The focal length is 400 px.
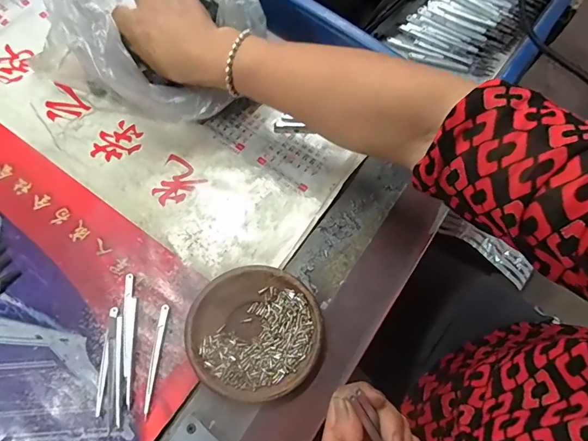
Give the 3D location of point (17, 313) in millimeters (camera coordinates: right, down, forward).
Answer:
(-253, 85, 368)

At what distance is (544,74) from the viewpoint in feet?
3.870

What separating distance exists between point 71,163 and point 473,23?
469 mm

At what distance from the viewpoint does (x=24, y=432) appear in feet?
1.101

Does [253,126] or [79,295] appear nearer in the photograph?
[79,295]

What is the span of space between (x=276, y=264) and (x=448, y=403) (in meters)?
0.204

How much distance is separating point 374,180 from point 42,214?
338mm

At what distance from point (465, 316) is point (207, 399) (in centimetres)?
35.1

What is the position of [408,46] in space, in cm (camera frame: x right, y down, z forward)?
(13.2, -20.1, 46.6)

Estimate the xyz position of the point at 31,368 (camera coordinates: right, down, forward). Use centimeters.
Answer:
(-22.9, 12.9, 35.2)

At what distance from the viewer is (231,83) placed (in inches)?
14.11

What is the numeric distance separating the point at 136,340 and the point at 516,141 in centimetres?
33.9

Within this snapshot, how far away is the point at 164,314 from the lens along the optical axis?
1.207 ft

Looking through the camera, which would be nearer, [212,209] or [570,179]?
[570,179]

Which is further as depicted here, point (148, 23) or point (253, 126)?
point (253, 126)

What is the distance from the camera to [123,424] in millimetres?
338

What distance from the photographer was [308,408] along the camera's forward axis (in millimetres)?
342

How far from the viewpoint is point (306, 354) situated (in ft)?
1.145

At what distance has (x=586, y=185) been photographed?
0.716 ft

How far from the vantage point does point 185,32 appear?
36.9cm

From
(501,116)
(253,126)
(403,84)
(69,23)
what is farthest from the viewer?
(253,126)

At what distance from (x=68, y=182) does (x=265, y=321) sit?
0.248 m

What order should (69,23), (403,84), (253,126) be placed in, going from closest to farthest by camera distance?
(403,84) → (69,23) → (253,126)
